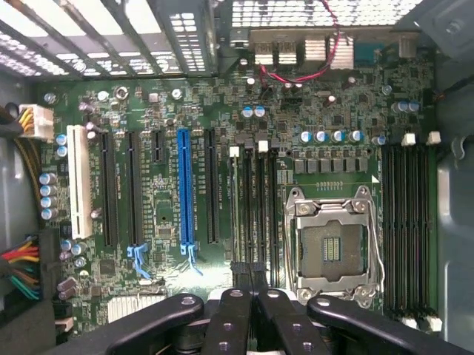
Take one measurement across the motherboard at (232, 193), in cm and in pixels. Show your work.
Real size ≈ 31.5 cm
Edge pixels: (48, 208), (434, 177)
Apparent size = √((434 - 48)² + (208 - 177)²) = 387 px
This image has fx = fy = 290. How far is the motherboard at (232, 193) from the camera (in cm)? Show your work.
Depth = focal length · real size / apparent size = 290 · 31.5 / 387 = 23.6 cm
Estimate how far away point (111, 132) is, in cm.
23.1
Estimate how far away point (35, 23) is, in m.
0.145
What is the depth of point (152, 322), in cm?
8.6
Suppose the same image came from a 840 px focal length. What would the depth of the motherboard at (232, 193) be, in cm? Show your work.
Depth = focal length · real size / apparent size = 840 · 31.5 / 387 = 68.4 cm
